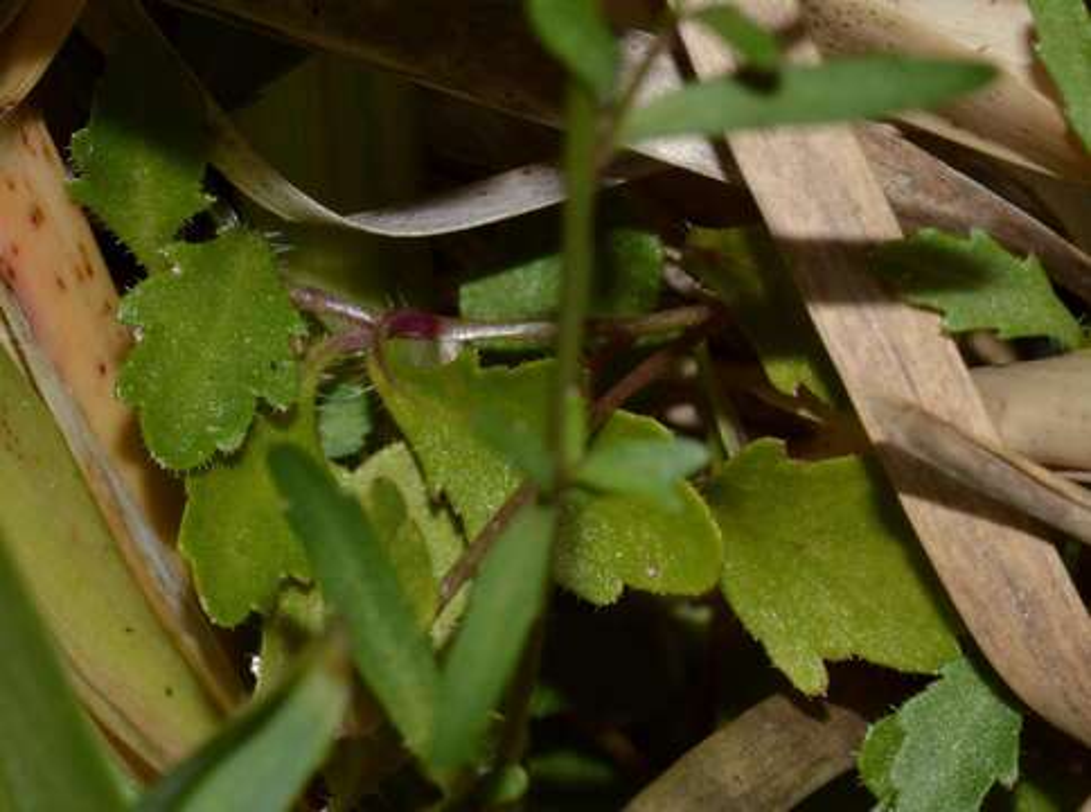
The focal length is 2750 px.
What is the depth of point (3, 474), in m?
0.15
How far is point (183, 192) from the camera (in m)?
0.16
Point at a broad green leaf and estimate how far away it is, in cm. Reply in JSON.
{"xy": [805, 95], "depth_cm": 11.9}
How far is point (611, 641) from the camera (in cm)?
18.2
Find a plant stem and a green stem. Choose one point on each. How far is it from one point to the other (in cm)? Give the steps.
Plant stem: at (494, 330), depth ≈ 16.4 cm
Green stem: at (573, 269), depth ≈ 11.7 cm
Gap in the image plane ≈ 0.4 cm
Depth gap = 16.4 - 11.7 = 4.7 cm
Total distance = √(gap in the image plane² + depth gap²) = √(0.4² + 4.7²) = 4.7 cm
